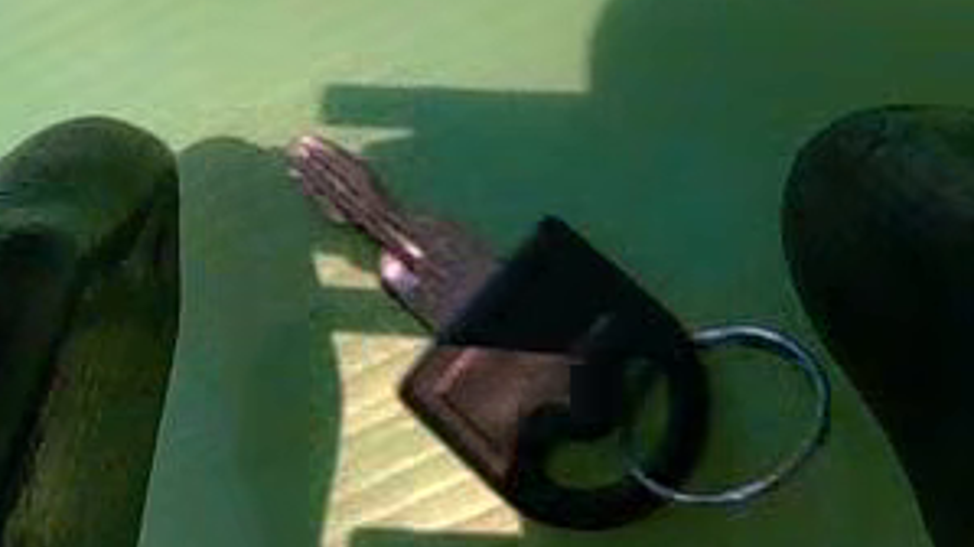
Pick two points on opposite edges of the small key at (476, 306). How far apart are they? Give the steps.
True size ≈ 4.4 cm
Edge pixels: (295, 143), (673, 483)
Size in pixels = √((673 − 295)² + (483 − 143)²) = 508 px
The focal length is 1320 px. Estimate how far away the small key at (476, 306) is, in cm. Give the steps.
Distance = focal length × true size / size in pixels = 1320 × 4.4 / 508 = 11.4 cm
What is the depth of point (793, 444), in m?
0.105
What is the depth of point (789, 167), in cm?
11.4
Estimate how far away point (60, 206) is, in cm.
8.3
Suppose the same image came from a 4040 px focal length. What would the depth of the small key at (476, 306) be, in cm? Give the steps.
Distance = focal length × true size / size in pixels = 4040 × 4.4 / 508 = 35.0 cm
